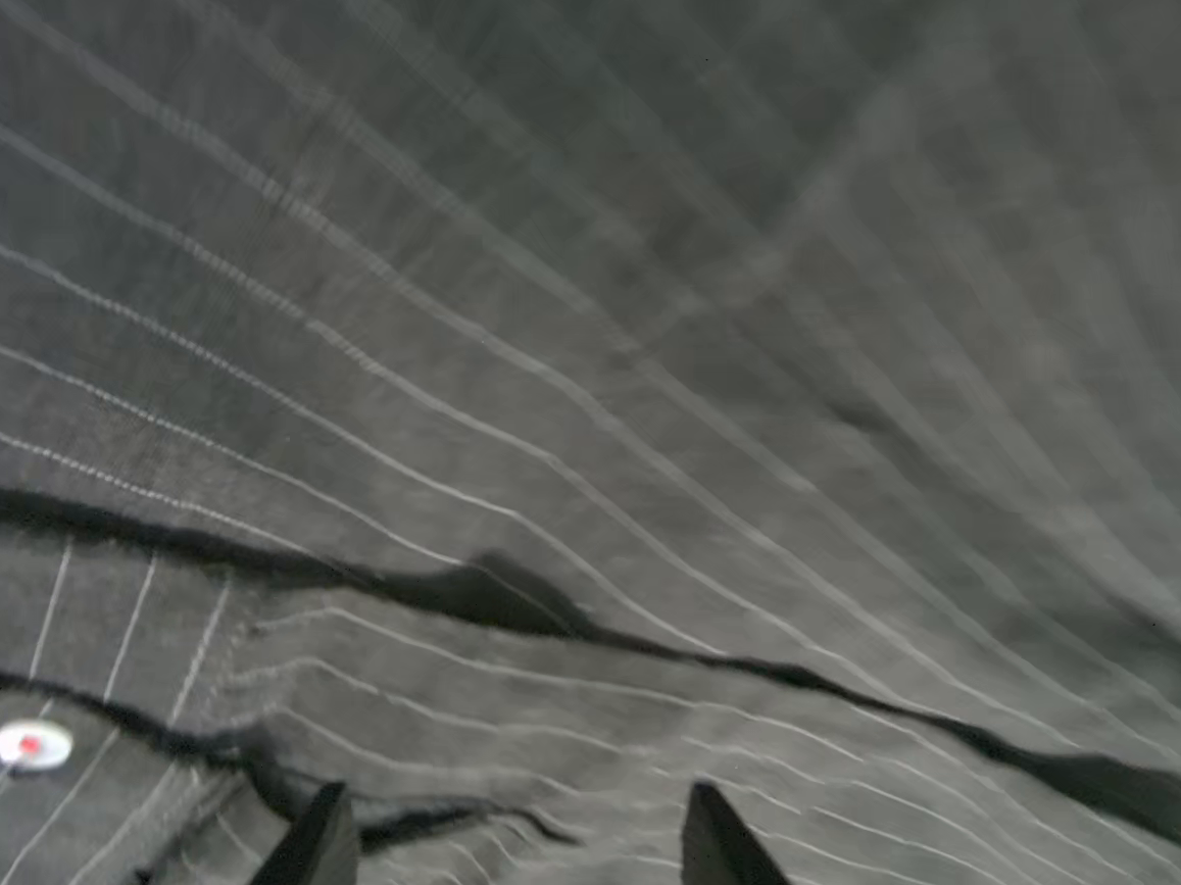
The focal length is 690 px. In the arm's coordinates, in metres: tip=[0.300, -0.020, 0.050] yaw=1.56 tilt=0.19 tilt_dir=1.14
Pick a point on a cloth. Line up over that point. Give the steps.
Cloth: at (527, 309)
Spot straight below the gripper: (471, 573)
Offset right in the picture ≈ 0.010 m
Offset up in the picture ≈ 0.050 m
Picture right, in the arm's axes = (cos(yaw), sin(yaw)) = (cos(1.56), sin(1.56)) = (0.011, 1.000)
Picture up, in the arm's axes = (-sin(yaw), cos(yaw)) = (-1.000, 0.011)
Move = offset right × picture right + offset up × picture up = 0.010 × (0.011, 1.000) + 0.050 × (-1.000, 0.011) = (-0.050, 0.011) m
Target = tip + move = (0.300, -0.020) + (-0.050, 0.011) = (0.250, -0.009) m
Length of the move = √((-0.050)² + 0.011²) = 0.051 m
Already lined up (within 0.02 m)? 0.051 ≥ 0.02, so no
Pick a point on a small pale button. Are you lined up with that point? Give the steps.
Small pale button: at (31, 743)
Spot straight below the gripper: (471, 573)
Offset right in the picture ≈ -0.085 m
Offset up in the picture ≈ -0.024 m
Picture right, in the arm's axes = (cos(yaw), sin(yaw)) = (cos(1.56), sin(1.56)) = (0.011, 1.000)
Picture up, in the arm's axes = (-sin(yaw), cos(yaw)) = (-1.000, 0.011)
Move = offset right × picture right + offset up × picture up = -0.085 × (0.011, 1.000) + (-0.024) × (-1.000, 0.011) = (0.023, -0.085) m
Target = tip + move = (0.300, -0.020) + (0.023, -0.085) = (0.323, -0.105) m
Length of the move = √(0.023² + (-0.085)²) = 0.088 m
Lined up (within 0.02 m)? 0.088 ≥ 0.02, so no
